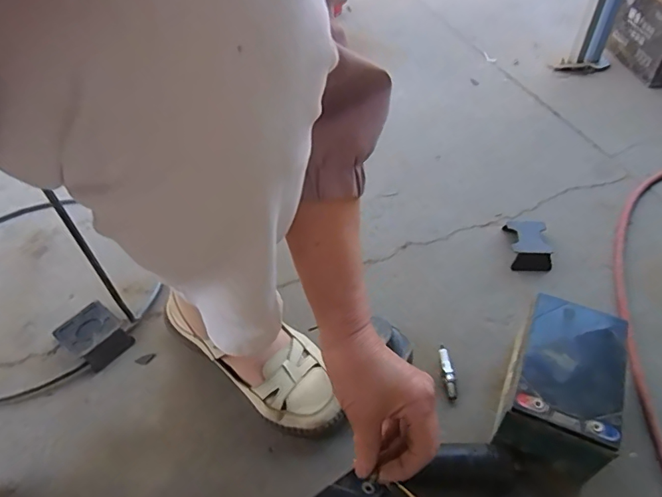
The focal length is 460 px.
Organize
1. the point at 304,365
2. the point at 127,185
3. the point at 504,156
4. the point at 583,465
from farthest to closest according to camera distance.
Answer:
the point at 504,156, the point at 304,365, the point at 583,465, the point at 127,185

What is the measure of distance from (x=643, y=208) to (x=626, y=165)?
111 mm

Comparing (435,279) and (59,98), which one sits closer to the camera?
(59,98)

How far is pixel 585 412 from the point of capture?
415mm

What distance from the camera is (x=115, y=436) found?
1.718 feet

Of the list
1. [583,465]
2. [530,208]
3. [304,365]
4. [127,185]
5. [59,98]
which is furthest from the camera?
[530,208]

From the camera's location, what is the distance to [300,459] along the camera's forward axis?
493mm

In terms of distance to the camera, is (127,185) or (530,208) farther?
(530,208)

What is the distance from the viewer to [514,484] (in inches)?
17.64

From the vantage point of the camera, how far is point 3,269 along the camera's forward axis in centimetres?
69.5

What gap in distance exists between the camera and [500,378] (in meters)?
0.541

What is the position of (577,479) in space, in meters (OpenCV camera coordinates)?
(0.243, 0.227, 0.443)

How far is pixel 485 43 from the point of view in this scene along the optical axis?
1155 mm

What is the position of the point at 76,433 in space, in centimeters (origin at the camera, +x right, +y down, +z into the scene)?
(-27.7, 20.2, 52.7)

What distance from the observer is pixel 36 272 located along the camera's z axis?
0.688 meters

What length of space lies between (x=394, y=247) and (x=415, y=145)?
0.285 meters

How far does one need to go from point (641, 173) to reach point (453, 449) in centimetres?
62.2

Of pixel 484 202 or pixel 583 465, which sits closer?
pixel 583 465

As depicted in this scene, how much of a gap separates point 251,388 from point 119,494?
0.163 metres

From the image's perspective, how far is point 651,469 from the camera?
1.533ft

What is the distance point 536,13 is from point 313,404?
131.9 centimetres

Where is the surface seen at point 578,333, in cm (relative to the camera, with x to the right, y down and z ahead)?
(25.6, 8.8, 46.6)

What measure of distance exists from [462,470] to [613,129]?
29.39 inches
